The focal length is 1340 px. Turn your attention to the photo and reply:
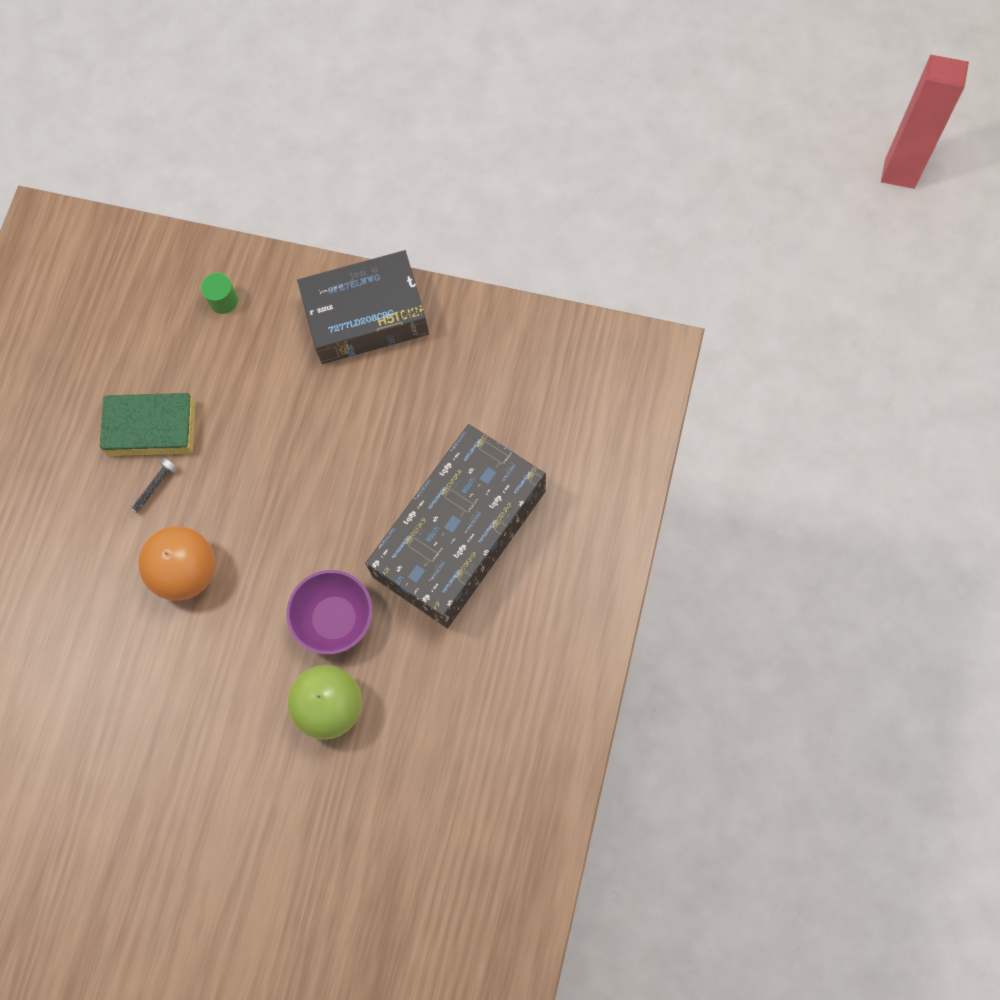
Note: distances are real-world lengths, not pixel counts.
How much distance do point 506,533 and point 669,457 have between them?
0.195 meters

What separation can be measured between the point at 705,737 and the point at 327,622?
101.7 cm

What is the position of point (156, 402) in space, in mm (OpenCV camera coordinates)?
(-357, -101, 1397)

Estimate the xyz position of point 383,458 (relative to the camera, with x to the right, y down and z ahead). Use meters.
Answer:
(-0.121, -0.043, 1.396)

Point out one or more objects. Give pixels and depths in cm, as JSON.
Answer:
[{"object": "sponge", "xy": [147, 424], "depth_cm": 139.0}, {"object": "box", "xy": [363, 307], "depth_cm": 140.1}]

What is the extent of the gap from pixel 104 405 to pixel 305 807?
466 millimetres

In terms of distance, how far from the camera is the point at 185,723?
4.337 ft

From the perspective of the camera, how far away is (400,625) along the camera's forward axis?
1.343 metres

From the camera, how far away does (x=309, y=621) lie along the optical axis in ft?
4.400

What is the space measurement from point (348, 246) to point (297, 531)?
1210mm

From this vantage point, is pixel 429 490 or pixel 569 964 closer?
pixel 429 490

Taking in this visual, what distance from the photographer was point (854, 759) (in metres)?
2.165

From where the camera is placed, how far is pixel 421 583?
1.293 metres

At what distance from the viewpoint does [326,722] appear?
49.56 inches

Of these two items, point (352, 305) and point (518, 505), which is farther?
point (352, 305)

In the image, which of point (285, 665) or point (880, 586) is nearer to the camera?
point (285, 665)

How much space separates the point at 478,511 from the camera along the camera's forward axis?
1.312m

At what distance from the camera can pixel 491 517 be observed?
1.310m
